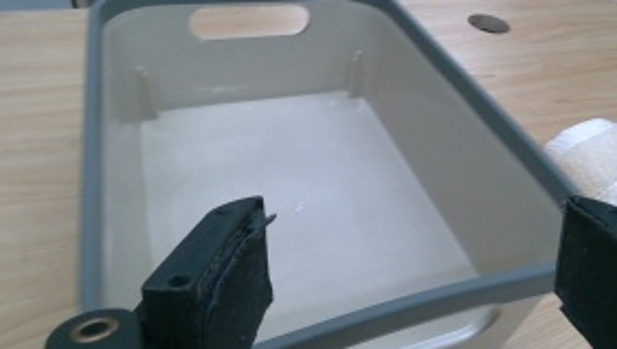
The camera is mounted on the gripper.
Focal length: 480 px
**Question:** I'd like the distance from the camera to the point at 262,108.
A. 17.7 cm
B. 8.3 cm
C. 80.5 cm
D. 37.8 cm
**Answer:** D. 37.8 cm

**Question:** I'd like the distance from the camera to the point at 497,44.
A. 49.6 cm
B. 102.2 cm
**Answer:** A. 49.6 cm

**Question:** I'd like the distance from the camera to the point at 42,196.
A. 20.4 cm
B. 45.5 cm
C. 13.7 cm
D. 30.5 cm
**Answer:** D. 30.5 cm

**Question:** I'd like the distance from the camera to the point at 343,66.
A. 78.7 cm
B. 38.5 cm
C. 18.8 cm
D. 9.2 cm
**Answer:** B. 38.5 cm

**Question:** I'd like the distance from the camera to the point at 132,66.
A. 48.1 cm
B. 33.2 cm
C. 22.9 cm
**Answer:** B. 33.2 cm

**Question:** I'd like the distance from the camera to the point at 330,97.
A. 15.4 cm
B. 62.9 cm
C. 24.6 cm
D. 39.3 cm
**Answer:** D. 39.3 cm

